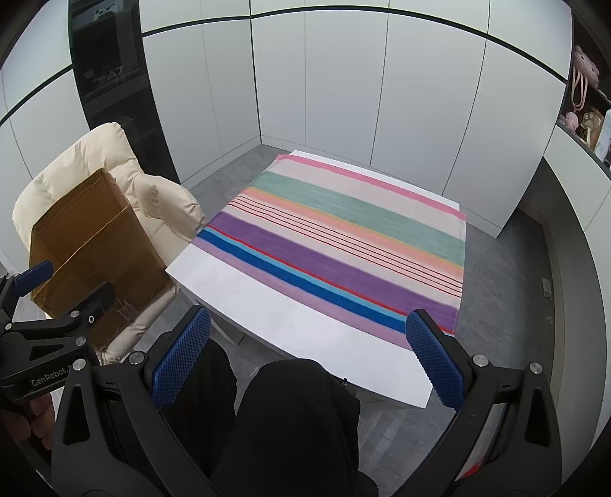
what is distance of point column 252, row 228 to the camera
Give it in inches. The camera is 19.9 inches from point column 252, row 228.
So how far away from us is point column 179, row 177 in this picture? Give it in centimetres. It's 126.9 centimetres away.
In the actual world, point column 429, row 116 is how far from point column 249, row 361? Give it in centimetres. Roughly 133.4 centimetres in a straight line.
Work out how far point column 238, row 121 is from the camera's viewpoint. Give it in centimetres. Point column 238, row 121 sits about 144.5 centimetres away.
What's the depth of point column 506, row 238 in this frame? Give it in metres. The depth is 1.086 metres.
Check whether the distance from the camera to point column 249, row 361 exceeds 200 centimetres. no
